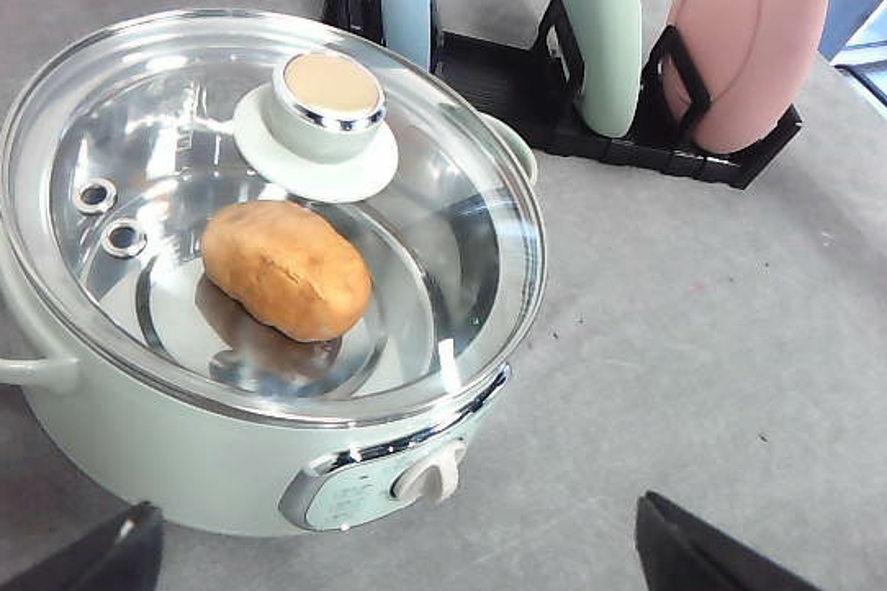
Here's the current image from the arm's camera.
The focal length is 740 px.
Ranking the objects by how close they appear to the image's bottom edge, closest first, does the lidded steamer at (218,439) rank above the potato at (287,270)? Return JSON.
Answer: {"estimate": "yes"}
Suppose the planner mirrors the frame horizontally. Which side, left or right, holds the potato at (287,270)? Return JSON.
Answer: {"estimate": "right"}
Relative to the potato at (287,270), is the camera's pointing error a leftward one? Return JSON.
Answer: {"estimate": "no"}
